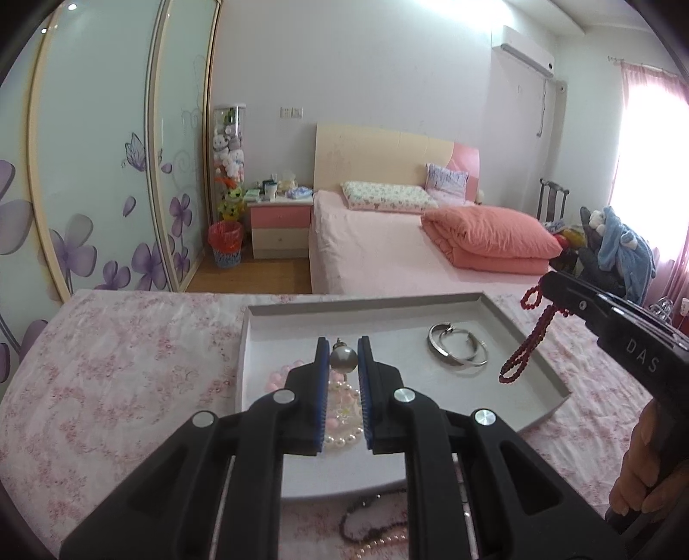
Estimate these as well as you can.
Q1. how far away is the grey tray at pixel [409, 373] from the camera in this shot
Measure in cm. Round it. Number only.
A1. 26

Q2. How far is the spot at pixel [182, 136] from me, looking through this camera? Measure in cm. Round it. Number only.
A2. 127

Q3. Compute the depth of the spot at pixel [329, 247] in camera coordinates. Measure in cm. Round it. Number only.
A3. 124

